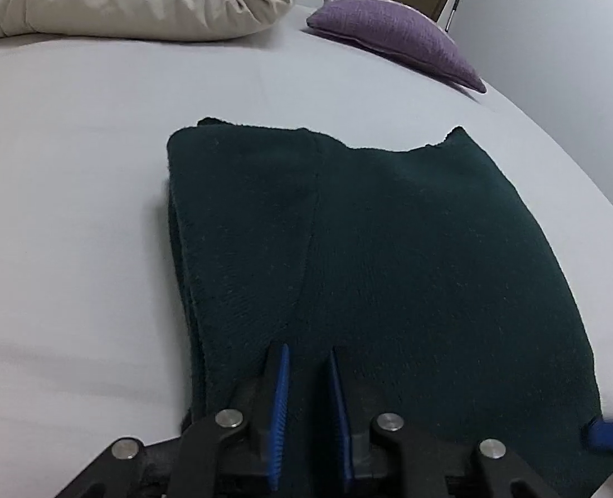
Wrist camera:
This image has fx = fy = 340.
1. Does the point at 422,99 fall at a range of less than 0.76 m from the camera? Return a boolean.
True
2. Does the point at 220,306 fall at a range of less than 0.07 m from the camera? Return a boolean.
False
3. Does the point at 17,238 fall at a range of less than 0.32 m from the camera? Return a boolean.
True
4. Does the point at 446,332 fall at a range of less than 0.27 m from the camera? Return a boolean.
True
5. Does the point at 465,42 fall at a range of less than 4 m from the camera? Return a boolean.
True
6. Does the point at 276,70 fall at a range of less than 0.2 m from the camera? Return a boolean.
False
